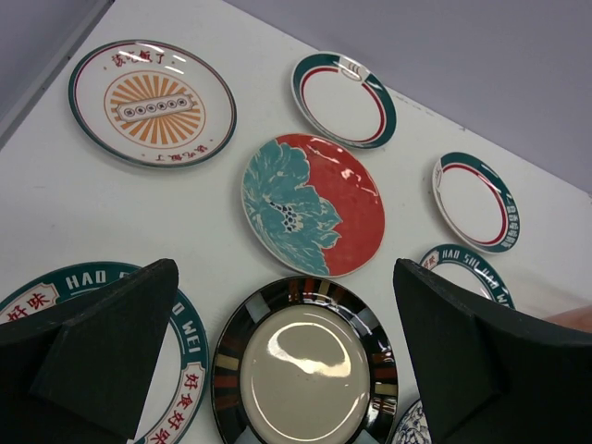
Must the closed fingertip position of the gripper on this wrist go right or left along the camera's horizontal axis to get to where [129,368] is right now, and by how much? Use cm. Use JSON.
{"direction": "left", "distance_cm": 4.5}

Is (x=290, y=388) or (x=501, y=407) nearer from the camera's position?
(x=501, y=407)

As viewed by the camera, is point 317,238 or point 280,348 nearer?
point 280,348

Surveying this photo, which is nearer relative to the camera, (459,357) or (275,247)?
(459,357)

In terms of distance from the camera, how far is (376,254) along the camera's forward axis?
0.516 metres

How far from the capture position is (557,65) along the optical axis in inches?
23.57

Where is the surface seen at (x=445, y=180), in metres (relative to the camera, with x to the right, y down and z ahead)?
(0.260, -0.082, 0.635)

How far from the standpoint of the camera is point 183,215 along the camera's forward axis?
1.399ft

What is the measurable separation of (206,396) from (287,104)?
1.369ft

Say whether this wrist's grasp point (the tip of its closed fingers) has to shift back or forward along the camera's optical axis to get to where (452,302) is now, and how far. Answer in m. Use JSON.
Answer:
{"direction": "back", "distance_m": 0.053}

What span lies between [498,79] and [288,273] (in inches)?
20.65

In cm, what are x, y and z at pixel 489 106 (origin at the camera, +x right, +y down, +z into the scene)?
(36.8, -23.1, 68.7)

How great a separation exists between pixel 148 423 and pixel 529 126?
80.3 centimetres

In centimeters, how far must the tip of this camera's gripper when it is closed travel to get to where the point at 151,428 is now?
27.5

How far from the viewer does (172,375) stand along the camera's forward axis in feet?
1.159

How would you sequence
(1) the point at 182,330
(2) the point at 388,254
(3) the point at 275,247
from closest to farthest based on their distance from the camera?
(1) the point at 182,330
(3) the point at 275,247
(2) the point at 388,254

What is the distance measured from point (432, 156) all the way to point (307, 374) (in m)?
0.445

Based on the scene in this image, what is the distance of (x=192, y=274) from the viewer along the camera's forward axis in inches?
15.93

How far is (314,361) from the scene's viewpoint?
42.1 cm

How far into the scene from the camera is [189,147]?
1.497ft

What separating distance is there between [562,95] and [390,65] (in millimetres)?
315

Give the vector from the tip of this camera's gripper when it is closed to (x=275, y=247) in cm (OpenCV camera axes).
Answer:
(-2.2, 0.8, 29.0)

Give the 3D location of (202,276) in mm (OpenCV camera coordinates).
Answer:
(-109, 55, 408)

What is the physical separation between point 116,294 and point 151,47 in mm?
484

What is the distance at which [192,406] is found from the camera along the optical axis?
0.341 metres

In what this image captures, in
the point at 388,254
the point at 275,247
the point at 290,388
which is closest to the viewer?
the point at 290,388

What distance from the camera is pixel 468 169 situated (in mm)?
669
